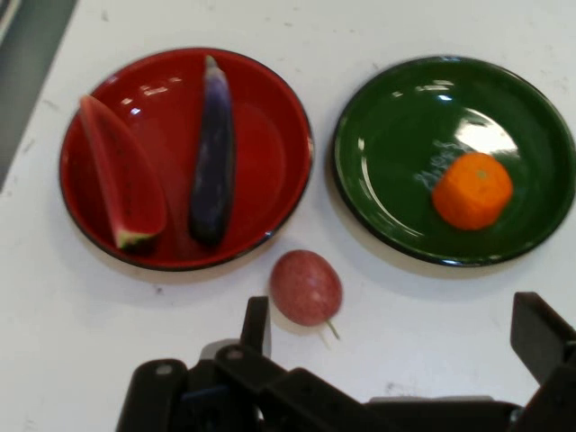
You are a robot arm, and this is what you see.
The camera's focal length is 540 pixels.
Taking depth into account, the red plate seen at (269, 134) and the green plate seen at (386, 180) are 0.13 m apart.
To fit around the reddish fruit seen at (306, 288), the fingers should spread 0.07 m.
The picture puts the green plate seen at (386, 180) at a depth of 0.53 m.
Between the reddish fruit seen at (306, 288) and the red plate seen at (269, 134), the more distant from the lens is the red plate.
